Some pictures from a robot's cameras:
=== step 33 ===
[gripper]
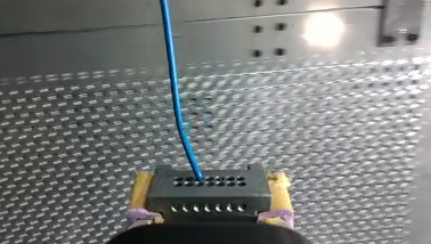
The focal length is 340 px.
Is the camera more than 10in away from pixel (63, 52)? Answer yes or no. yes
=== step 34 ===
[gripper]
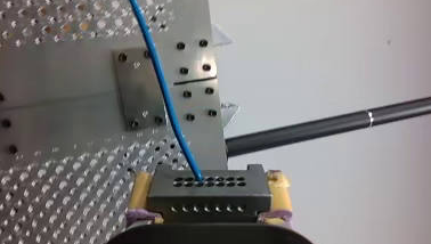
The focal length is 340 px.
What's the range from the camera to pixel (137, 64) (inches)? 16.4in
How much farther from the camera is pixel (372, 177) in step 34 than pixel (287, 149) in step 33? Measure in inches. 3.4in
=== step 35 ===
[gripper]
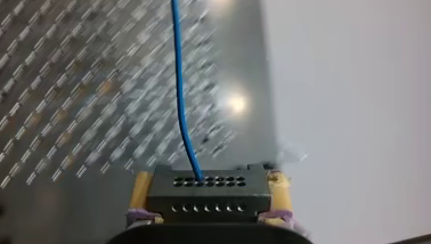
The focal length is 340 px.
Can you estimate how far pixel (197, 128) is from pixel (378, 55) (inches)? 8.6in
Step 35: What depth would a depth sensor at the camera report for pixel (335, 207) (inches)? 15.6in
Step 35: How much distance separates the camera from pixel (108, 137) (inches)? 11.6in
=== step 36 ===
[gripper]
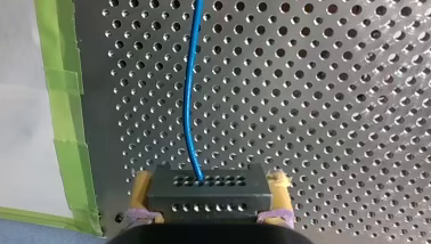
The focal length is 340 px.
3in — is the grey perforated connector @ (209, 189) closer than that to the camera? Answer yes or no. no
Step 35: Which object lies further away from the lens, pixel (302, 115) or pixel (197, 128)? pixel (302, 115)
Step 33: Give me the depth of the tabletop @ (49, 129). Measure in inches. 18.0in
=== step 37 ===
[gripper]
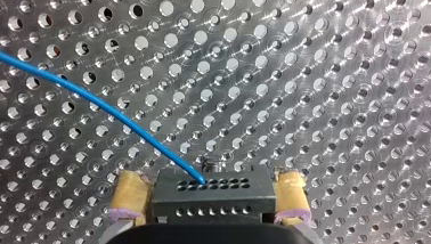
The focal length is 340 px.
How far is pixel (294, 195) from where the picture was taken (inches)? 4.4in
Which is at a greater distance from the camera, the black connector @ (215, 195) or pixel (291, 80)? pixel (291, 80)
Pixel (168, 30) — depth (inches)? 9.0in
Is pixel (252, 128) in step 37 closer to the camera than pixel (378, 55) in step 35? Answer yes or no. yes
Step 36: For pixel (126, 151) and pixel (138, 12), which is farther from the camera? pixel (126, 151)
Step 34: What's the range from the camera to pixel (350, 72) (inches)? 21.5in
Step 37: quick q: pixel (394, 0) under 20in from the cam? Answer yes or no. yes
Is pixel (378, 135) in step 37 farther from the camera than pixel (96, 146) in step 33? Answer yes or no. no
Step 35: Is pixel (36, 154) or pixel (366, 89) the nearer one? pixel (36, 154)
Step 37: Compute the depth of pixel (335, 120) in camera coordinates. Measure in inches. 10.2in
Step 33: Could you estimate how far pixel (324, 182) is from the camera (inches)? 20.1in
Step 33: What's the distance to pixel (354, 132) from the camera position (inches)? 19.4in
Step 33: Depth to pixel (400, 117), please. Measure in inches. 19.3in
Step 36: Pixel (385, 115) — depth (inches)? 13.1in
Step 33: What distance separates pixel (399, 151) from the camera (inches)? 19.9in
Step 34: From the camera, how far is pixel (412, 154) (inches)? 23.3in
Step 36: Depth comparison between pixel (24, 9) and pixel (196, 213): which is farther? pixel (24, 9)
